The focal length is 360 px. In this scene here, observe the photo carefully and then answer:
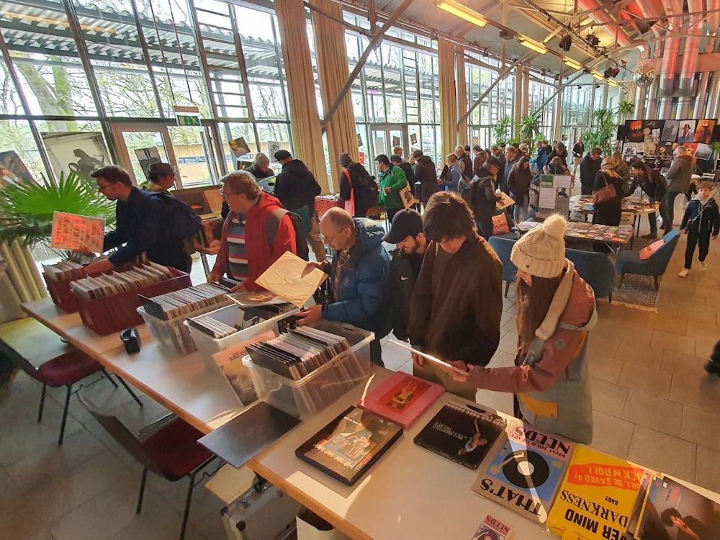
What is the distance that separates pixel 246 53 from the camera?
21.1ft

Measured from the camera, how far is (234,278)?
2531 mm

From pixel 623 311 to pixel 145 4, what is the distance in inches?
289

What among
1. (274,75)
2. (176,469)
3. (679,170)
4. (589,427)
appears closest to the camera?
(589,427)

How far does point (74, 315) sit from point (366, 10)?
795 centimetres

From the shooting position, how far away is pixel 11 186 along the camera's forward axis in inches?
108

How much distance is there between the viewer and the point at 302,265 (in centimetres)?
165

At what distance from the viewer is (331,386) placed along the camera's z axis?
1.39 meters

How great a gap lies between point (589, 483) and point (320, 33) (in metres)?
8.01

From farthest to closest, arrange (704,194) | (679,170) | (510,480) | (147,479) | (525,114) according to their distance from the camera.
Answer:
(525,114)
(679,170)
(704,194)
(147,479)
(510,480)

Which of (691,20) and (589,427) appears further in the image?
(691,20)

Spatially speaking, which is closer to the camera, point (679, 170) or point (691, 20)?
point (679, 170)

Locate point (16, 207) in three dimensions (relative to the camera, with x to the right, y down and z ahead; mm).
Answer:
(-2571, -472, 2721)

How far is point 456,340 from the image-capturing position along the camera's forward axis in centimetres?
165

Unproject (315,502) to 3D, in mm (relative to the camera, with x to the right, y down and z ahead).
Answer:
(-127, 659, 1027)

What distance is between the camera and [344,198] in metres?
5.12

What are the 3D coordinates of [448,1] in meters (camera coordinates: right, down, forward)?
(1.16, -3.52, 4.76)

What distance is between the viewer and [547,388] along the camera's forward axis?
129 centimetres

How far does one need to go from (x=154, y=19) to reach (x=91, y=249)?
482 cm

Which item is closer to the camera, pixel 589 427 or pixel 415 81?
pixel 589 427

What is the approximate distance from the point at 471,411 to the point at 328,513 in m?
0.59

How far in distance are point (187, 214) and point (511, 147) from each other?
623 cm

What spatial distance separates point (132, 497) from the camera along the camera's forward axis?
201 centimetres
